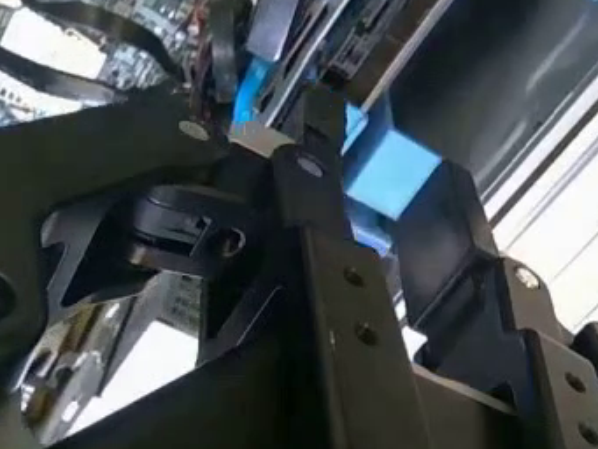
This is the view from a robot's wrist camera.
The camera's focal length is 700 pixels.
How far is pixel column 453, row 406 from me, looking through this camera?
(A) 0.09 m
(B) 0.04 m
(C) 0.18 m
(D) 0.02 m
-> A
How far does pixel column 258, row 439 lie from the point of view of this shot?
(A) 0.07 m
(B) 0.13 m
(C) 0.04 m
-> A
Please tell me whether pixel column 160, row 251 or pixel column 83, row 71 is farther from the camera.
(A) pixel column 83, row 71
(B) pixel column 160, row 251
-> A
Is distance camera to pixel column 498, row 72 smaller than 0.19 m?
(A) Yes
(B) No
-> B
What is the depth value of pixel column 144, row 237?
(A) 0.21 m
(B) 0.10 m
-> B
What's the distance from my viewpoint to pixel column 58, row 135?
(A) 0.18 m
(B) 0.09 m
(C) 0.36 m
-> B
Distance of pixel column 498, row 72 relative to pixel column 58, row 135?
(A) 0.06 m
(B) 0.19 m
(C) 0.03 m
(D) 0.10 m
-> B
